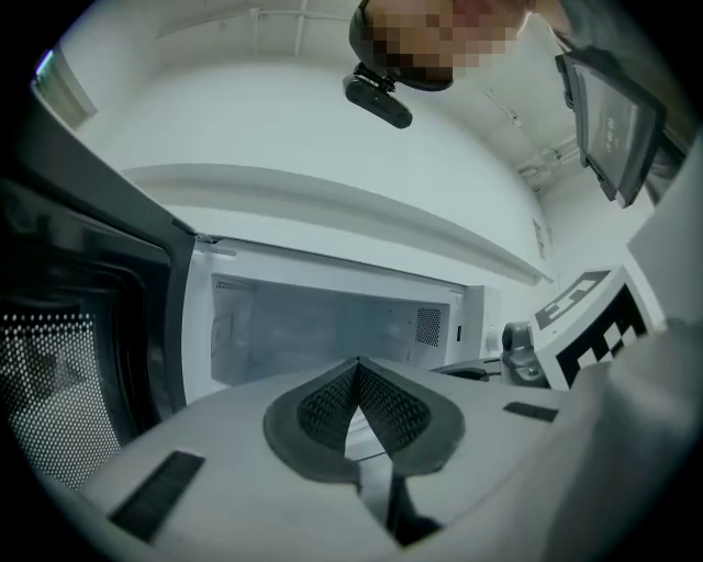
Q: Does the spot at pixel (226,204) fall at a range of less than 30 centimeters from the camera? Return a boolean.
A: False
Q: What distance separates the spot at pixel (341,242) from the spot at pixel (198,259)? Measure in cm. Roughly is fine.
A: 67 centimeters.
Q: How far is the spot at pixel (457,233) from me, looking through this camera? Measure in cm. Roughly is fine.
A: 90 centimeters.
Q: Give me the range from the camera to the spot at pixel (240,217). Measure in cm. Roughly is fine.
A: 63 centimeters.
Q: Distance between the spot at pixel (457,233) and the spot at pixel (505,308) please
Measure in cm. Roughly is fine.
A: 90 centimeters.
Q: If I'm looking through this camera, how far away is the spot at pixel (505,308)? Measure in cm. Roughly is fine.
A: 113 centimeters.
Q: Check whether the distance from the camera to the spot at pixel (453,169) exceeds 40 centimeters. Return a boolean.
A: True
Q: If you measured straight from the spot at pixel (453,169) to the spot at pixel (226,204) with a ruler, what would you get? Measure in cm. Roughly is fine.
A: 134 centimeters.
